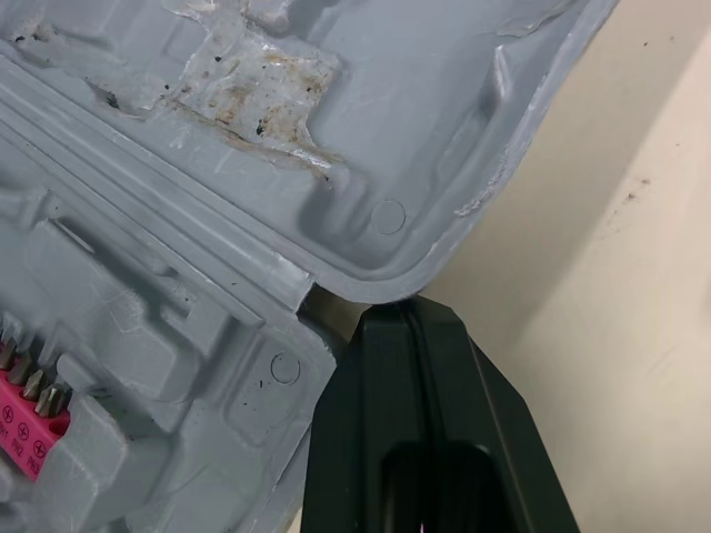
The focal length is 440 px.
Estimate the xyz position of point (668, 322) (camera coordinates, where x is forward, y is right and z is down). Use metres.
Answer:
(0.098, 0.071, 0.012)

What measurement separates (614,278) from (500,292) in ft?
0.087

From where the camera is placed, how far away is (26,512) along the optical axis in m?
0.121

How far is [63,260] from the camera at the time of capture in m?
0.119

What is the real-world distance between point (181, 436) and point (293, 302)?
56mm

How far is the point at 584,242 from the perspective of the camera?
105 mm

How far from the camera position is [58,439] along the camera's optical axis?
117mm

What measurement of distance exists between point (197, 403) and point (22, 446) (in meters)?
0.055

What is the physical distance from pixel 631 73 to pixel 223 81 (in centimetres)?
11.0

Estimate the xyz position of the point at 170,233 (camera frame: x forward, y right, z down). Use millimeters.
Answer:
(105, -46, -9)

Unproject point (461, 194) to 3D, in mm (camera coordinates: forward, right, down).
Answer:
(91, 22, -16)

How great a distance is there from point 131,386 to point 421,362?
0.080 metres

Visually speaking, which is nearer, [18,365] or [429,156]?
[429,156]

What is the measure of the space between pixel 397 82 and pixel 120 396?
11.3cm

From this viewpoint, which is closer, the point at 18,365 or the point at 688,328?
the point at 688,328

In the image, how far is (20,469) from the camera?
0.406 feet

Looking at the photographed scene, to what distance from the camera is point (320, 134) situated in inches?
4.53

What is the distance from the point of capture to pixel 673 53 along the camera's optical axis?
105mm

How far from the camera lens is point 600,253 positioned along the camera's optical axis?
10.4cm

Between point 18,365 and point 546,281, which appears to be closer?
point 546,281

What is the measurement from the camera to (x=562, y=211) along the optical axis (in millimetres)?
108
